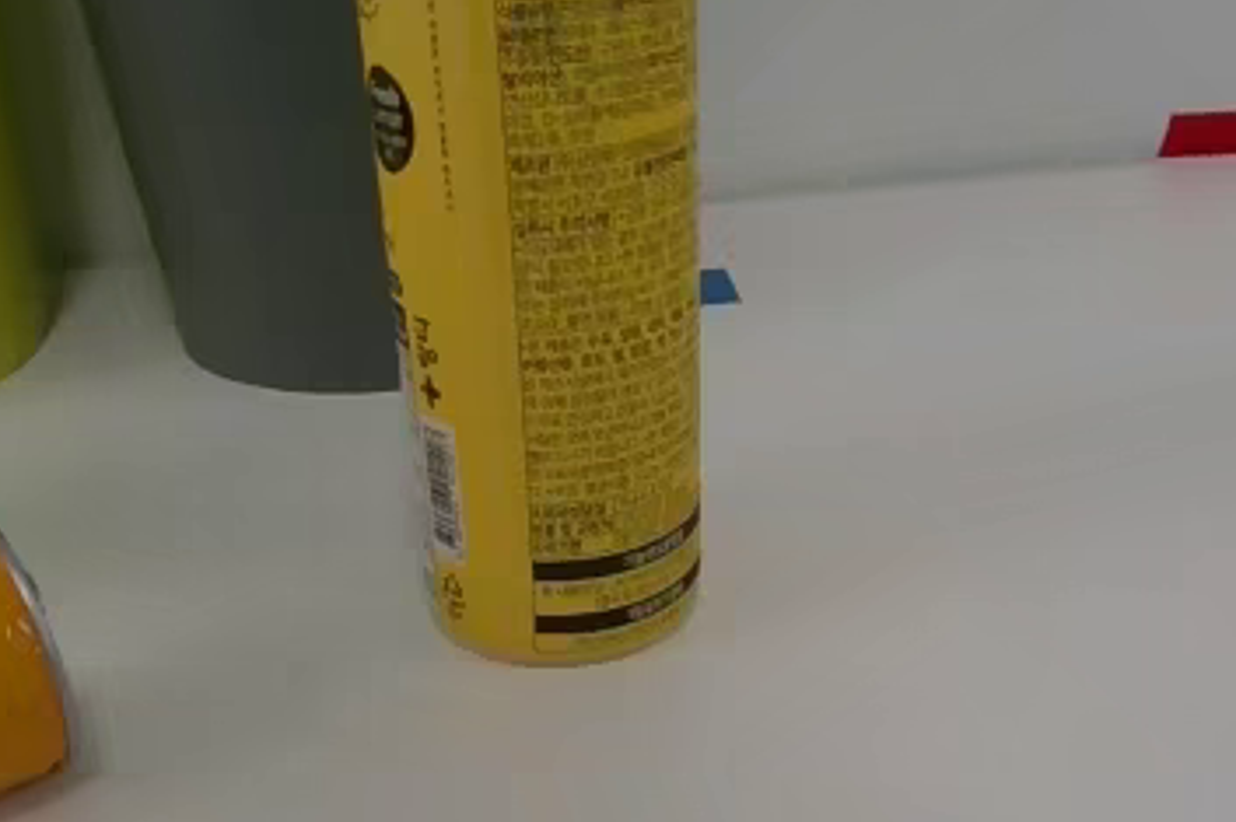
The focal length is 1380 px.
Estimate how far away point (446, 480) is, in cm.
28.2
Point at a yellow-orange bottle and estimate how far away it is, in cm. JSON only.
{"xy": [530, 134], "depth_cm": 23.7}
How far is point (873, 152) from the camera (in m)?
0.583
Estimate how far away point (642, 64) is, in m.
0.237
